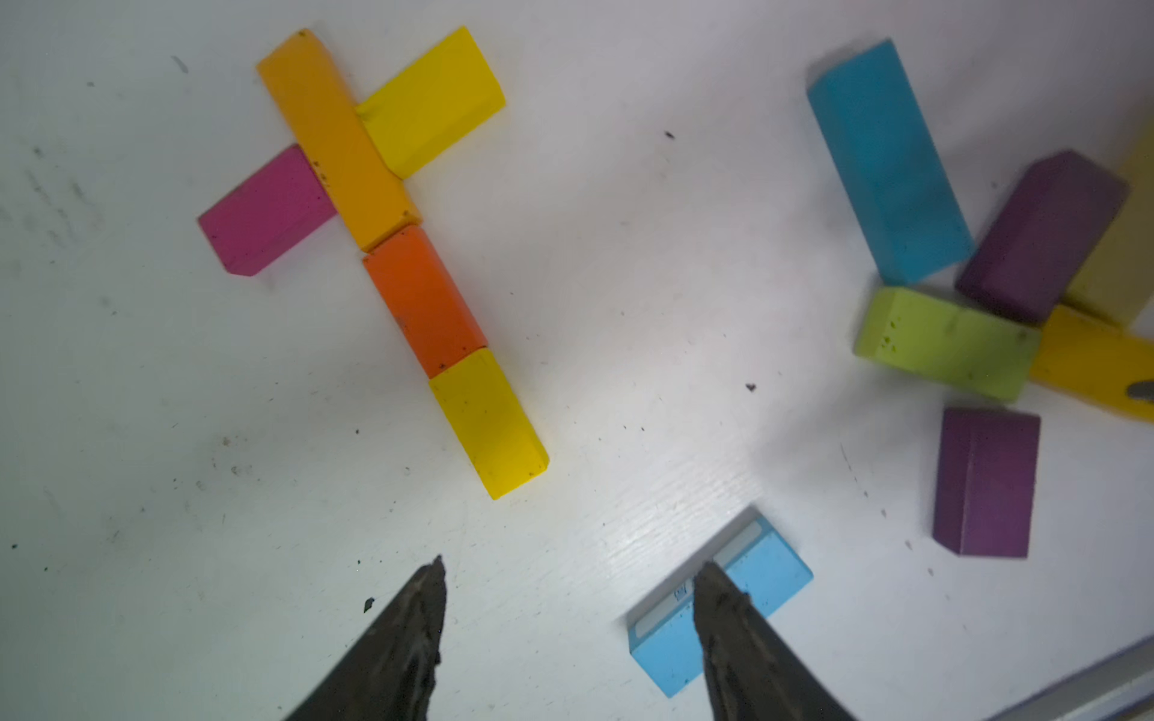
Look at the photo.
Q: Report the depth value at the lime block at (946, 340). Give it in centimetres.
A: approximately 17 cm
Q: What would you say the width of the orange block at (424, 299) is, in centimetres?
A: approximately 3 cm
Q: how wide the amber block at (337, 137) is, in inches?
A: approximately 1 in
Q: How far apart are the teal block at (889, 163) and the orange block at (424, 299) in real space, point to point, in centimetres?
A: approximately 21 cm
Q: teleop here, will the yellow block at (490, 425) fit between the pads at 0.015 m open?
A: no
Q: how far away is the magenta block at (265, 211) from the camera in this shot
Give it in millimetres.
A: approximately 186 mm
